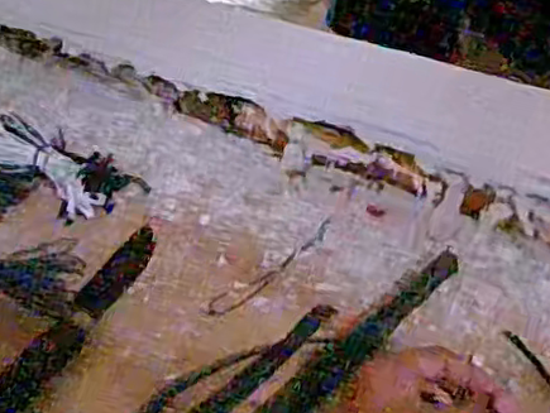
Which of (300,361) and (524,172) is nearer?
(300,361)

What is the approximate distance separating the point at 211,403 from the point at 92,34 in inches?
28.89

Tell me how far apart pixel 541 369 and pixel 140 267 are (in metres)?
0.303

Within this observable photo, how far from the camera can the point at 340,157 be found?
684 millimetres

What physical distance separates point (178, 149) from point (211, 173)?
0.152 ft

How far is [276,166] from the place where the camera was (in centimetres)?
70.6

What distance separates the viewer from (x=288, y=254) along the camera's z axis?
2.072 ft

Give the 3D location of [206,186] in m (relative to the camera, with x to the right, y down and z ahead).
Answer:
(-0.060, -0.018, 0.686)

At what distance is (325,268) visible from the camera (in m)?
0.622

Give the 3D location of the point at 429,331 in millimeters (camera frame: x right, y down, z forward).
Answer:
(110, 90, 566)

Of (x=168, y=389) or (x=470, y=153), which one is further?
(x=470, y=153)

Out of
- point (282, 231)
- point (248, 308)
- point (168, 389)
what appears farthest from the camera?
point (282, 231)

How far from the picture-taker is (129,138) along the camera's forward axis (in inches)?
28.78

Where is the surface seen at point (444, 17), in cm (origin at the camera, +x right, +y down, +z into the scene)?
(25.1, -28.2, 120.7)

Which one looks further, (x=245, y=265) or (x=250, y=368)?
(x=245, y=265)

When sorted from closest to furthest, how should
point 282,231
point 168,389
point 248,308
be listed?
point 168,389 < point 248,308 < point 282,231

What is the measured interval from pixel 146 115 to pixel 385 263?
0.947 ft

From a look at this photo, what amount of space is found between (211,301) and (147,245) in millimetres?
77

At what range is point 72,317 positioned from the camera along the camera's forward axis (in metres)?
0.574

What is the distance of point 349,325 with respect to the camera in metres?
0.575

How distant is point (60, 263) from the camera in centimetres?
60.1

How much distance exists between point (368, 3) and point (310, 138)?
0.608 m

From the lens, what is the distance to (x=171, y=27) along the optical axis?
117.6cm
